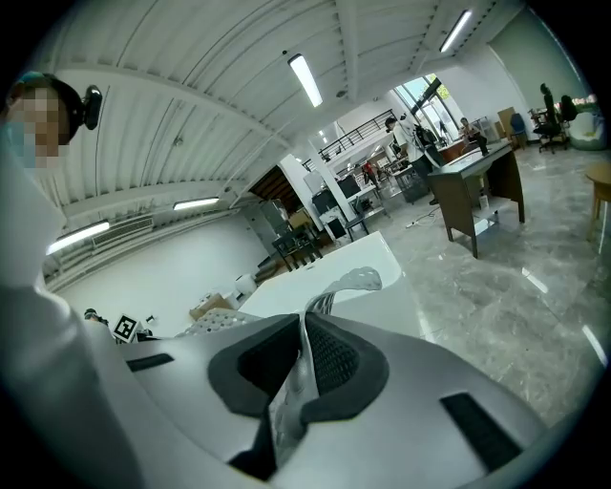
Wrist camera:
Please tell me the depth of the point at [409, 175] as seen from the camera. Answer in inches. 107.9
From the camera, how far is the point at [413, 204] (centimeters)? 271.5
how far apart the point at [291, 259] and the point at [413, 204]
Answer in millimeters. 3505
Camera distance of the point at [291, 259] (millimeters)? 4276
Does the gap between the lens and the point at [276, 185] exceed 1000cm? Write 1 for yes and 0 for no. 0
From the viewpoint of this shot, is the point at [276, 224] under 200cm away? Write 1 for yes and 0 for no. 0
